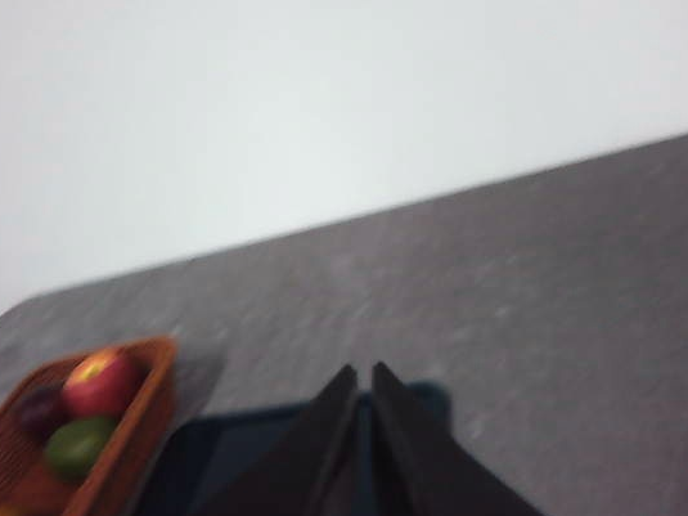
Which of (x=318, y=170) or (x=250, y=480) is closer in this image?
(x=250, y=480)

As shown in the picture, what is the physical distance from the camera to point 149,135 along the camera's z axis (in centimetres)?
82.0

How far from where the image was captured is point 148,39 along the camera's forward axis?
2.457 feet

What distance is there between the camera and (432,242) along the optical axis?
68.9 centimetres

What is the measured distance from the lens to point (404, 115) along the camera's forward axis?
738 mm

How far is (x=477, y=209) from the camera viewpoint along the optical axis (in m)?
0.716

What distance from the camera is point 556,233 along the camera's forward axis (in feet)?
2.008

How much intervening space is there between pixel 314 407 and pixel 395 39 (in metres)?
0.660

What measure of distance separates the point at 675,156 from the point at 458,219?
0.254m

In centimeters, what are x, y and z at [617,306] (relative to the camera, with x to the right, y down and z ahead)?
(23.3, 4.2, 49.0)

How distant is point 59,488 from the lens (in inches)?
21.47

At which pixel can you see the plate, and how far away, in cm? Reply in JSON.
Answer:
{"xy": [229, 466], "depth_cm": 50.1}

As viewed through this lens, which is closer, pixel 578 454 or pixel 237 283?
pixel 578 454

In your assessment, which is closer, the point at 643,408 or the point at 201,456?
the point at 643,408

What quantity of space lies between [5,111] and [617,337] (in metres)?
0.841

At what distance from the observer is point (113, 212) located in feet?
2.964

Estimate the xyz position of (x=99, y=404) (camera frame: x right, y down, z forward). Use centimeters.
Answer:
(-22.3, 13.4, 54.5)

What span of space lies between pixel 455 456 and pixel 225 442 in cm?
47.8

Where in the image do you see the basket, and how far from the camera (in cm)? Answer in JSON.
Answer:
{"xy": [131, 452], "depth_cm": 51.5}
